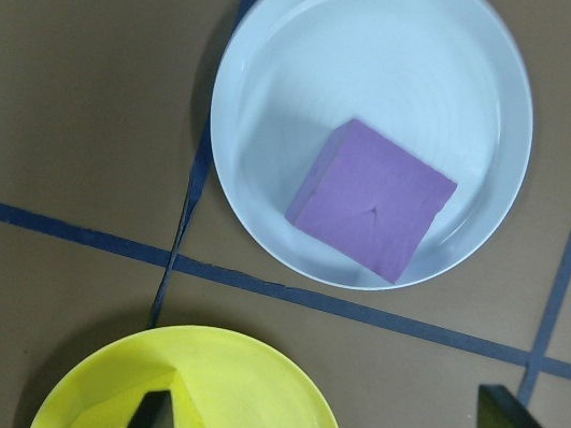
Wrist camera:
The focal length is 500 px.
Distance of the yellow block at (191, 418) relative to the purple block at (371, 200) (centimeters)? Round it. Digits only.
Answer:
17
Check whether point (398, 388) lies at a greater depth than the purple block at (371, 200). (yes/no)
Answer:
yes
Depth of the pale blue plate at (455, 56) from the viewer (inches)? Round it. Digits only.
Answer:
12
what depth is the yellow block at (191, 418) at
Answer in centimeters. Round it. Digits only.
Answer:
29
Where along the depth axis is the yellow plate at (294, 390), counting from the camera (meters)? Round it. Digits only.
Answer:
0.30
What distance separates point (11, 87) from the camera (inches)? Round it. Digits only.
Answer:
11
